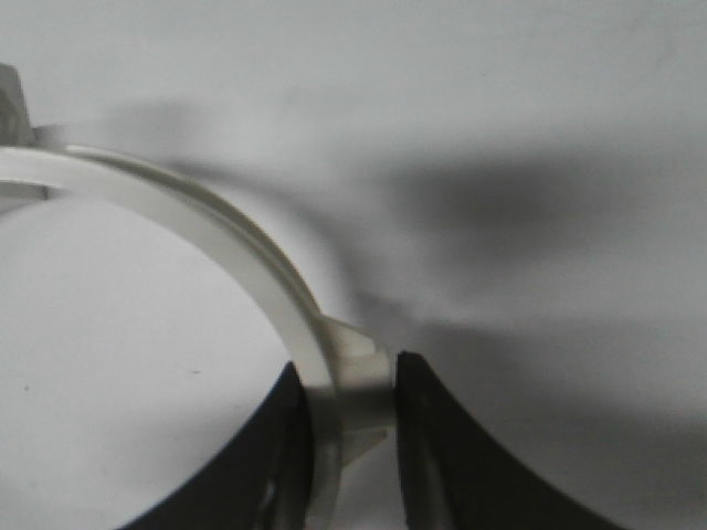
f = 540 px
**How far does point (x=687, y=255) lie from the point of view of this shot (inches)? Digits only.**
6

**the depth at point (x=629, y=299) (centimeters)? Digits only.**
15

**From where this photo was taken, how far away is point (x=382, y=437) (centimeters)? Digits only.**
11

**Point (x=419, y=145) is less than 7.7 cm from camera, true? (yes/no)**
no

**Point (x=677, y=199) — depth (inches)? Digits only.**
6

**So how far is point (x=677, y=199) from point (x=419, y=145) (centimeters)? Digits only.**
7

